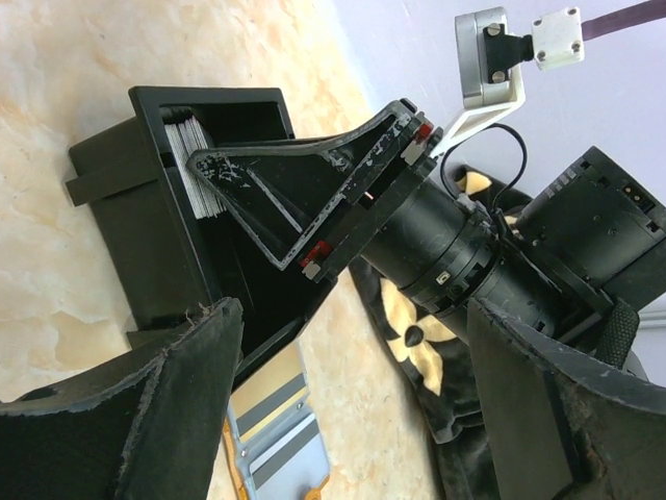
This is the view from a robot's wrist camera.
- In three-dimensional space, how far apart are the golden card near x=263, y=391 and the grey-blue card near x=291, y=453 (inches)?
= 2.4
- So how far is the point at x=523, y=438 from the point at x=26, y=41 (inches)?
= 11.6
- In this picture, how far from the camera is the golden card near x=263, y=391 (inches)?
= 13.5
- How far back from the lens is the grey-blue card near x=291, y=453 (inches)?
= 14.2
